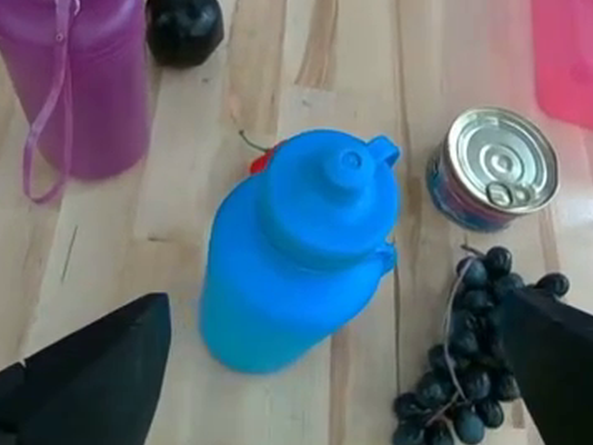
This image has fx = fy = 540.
I'd like the distance from the camera to pixel (133, 233).
A) 110 mm
B) 194 mm
C) 343 mm
C
I'd like the distance from the camera to pixel (484, 397).
A) 190 mm
B) 311 mm
C) 511 mm
D) 116 mm
B
I'd like the distance from the camera to pixel (417, 412).
A) 186 mm
B) 318 mm
B
I'd like the distance from the camera to pixel (338, 58).
A) 437 mm
B) 204 mm
C) 95 mm
A
I'd like the distance from the camera to pixel (299, 296).
A) 47 mm
B) 97 mm
C) 198 mm
C
I'd like the distance from the camera to pixel (537, 42).
A) 224 mm
B) 486 mm
B
From where this photo was taken, how far away is pixel (421, 48)?
A) 268 mm
B) 156 mm
C) 461 mm
D) 795 mm
C
